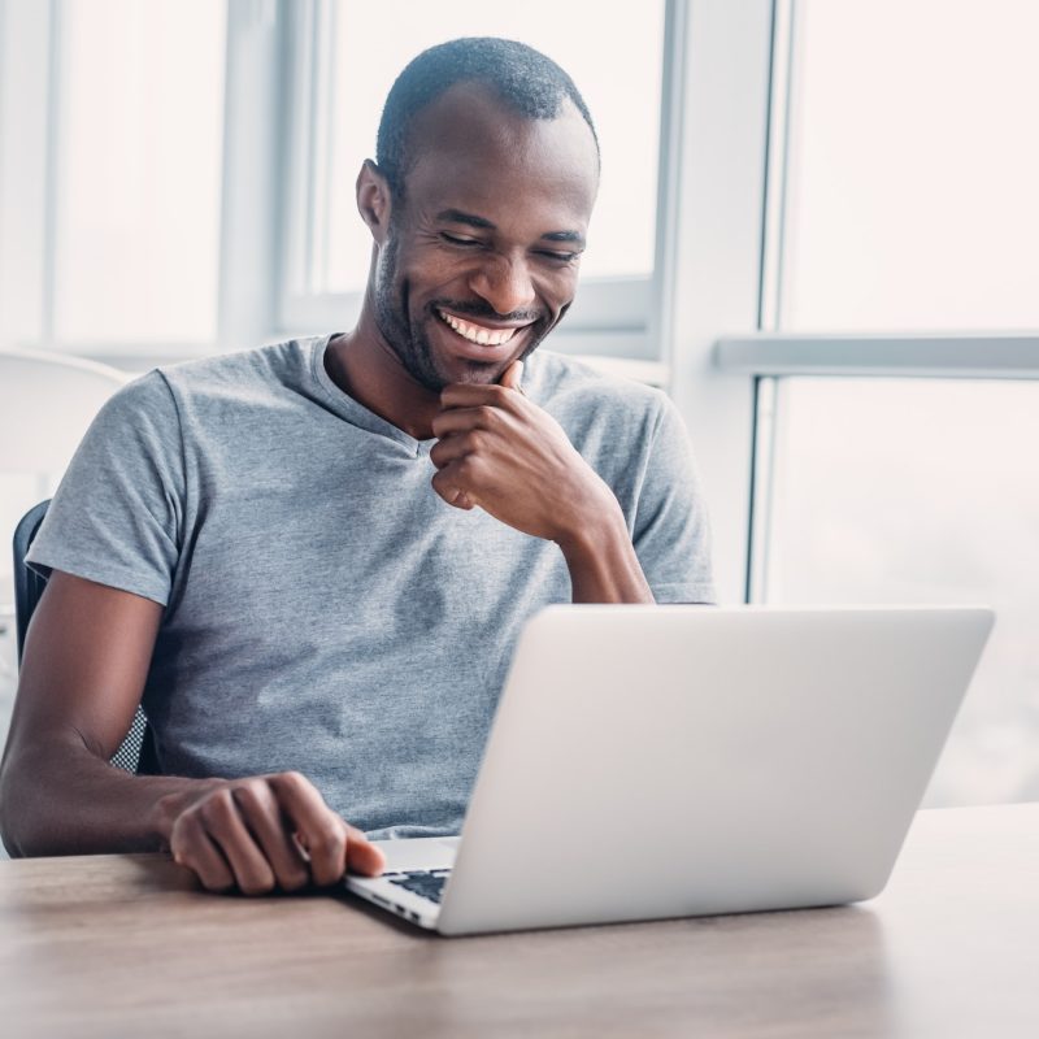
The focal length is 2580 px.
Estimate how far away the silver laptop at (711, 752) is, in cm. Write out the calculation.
Edge pixels: (350, 889), (990, 614)
Real size ≈ 32.2 cm
Apparent size = √((990 - 350)² + (889 - 614)²) = 697 px
Distance = focal length × real size / apparent size = 2580 × 32.2 / 697 = 119.2 cm
